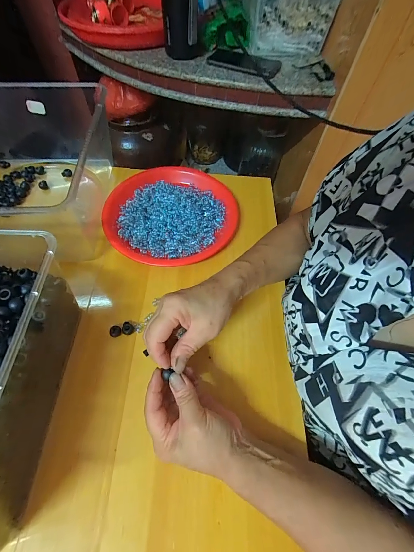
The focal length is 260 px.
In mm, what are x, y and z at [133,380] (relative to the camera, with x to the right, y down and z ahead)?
(-95, 134, 335)

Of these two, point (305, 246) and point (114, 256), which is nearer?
point (305, 246)

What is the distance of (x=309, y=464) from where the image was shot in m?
0.28

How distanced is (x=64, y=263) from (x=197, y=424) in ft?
1.00

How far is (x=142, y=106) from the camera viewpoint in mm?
885

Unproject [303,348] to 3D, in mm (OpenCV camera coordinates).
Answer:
(101, 75, 273)

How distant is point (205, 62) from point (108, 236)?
53.4 centimetres

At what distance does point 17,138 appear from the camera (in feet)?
2.03

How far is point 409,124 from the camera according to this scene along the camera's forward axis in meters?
0.22

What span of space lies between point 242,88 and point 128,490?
0.76 m

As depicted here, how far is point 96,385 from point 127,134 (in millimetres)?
899

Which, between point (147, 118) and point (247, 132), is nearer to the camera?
point (147, 118)

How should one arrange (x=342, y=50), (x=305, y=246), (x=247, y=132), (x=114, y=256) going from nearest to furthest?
(x=305, y=246)
(x=114, y=256)
(x=342, y=50)
(x=247, y=132)

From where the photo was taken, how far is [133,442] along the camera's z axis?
29.9cm

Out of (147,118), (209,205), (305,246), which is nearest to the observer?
(305,246)

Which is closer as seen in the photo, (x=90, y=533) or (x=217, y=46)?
(x=90, y=533)

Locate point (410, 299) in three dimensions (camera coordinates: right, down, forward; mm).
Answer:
(156, 17, 201)

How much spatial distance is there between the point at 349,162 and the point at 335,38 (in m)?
0.61

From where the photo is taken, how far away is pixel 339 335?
24.0 cm

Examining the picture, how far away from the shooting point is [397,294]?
0.681 feet

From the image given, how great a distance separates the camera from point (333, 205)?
0.992 feet

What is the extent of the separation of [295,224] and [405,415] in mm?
260

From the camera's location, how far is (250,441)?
270 mm
